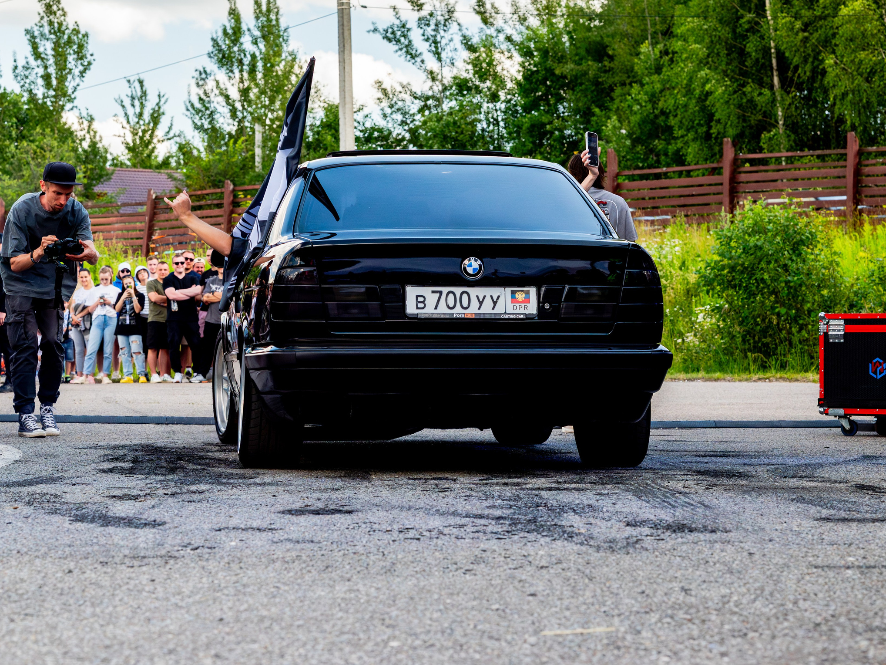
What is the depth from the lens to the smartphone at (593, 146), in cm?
1235.0
